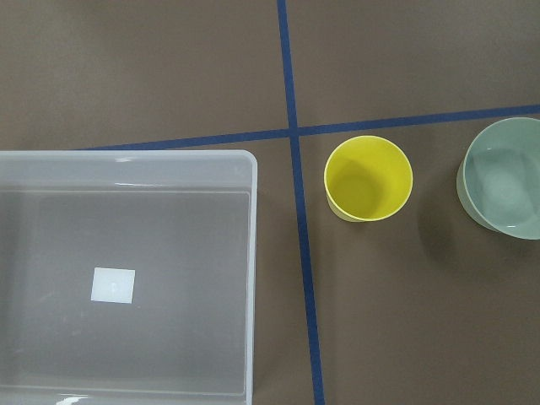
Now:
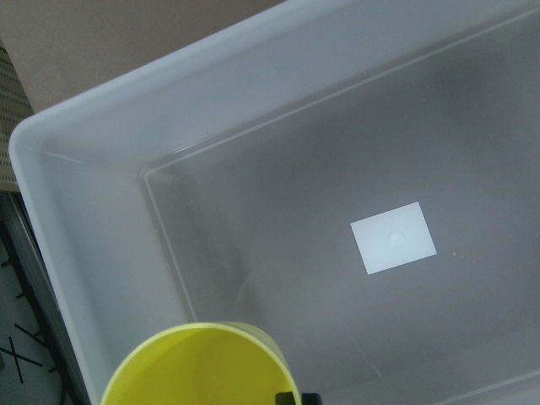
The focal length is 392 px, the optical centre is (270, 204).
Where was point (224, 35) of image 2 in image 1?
[20, 153]
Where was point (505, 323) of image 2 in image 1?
[148, 357]
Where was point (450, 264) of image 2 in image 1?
[135, 312]
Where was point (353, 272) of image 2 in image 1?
[83, 295]
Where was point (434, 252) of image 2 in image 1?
[130, 302]
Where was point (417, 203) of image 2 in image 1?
[134, 271]
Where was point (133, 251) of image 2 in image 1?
out of view
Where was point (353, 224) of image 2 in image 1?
[96, 268]
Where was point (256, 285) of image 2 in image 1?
[28, 281]
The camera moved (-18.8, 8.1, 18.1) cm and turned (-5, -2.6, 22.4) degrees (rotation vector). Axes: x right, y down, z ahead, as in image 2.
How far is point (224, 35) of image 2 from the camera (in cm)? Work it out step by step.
In image 1: (20, 153)
Lens distortion: small
With the camera's turn undone = (20, 153) rotated by (5, 2.6, -22.4) degrees = (36, 215)
Disparity in x = 36 − 224 = -188 px
Pixels from centre = 36 − 270 = -234 px
Depth = (focal length × move right − pixels from centre × move ahead) ÷ disparity = (392 × (-18.8) − (-234) × 18.1) ÷ (-188) = (-7369.6 − (-4235.4)) ÷ (-188) = -3134.2 ÷ (-188) = 16.7 cm
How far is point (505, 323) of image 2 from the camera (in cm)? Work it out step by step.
In image 1: (148, 357)
Lens distortion: small
With the camera's turn undone = (148, 357) rotated by (5, 2.6, -22.4) degrees = (228, 348)
Disparity in x = 228 − 505 = -277 px
Pixels from centre = 228 − 270 = -42 px
Depth = (focal length × move right − pixels from centre × move ahead) ÷ disparity = (392 × (-18.8) − (-42) × 18.1) ÷ (-277) = (-7369.6 − (-760.2)) ÷ (-277) = -6609.4 ÷ (-277) = 23.9 cm
